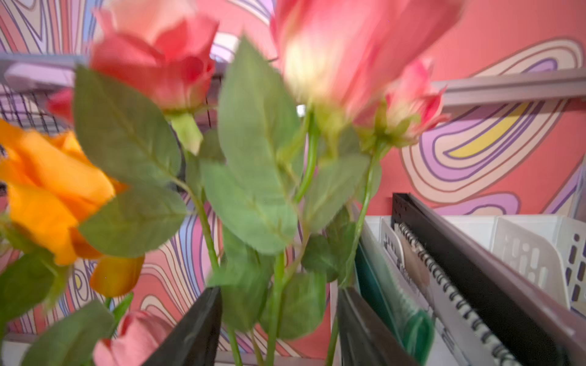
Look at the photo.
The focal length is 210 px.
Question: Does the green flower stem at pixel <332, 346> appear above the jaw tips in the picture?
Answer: no

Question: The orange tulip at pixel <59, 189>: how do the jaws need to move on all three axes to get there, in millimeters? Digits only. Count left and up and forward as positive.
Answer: (+103, +43, +19)

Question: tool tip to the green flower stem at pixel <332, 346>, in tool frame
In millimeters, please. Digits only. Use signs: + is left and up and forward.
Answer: (-31, -57, +11)

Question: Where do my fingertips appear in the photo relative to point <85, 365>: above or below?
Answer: above

